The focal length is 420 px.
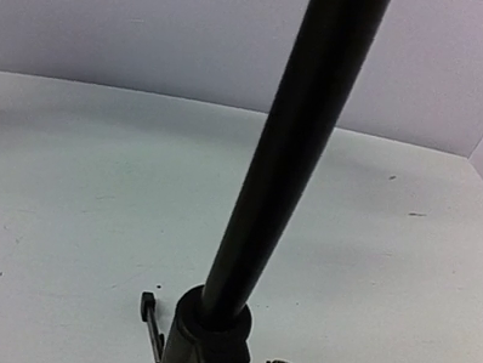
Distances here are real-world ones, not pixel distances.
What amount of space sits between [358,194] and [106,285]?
28.4cm

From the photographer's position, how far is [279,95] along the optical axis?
0.200ft

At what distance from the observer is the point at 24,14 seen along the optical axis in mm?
412

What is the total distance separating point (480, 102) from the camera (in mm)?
558

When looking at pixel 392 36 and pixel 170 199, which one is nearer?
pixel 170 199

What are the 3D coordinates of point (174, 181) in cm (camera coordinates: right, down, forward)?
(-6.1, 0.0, 37.8)

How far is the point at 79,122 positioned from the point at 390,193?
1.157 feet

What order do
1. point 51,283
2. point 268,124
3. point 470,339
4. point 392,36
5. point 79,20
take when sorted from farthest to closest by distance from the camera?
point 392,36 → point 79,20 → point 470,339 → point 51,283 → point 268,124

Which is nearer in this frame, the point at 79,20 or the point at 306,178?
the point at 306,178

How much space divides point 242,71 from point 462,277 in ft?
1.129

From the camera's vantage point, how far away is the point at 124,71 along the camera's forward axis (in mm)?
479

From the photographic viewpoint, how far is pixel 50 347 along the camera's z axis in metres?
0.226

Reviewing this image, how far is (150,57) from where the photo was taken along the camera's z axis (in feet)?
1.546

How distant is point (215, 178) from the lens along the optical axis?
398 mm

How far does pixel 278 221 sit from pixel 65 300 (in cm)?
23.2

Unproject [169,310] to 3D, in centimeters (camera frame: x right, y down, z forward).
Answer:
(-4.9, 8.9, 27.5)

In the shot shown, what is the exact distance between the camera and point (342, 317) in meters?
0.311
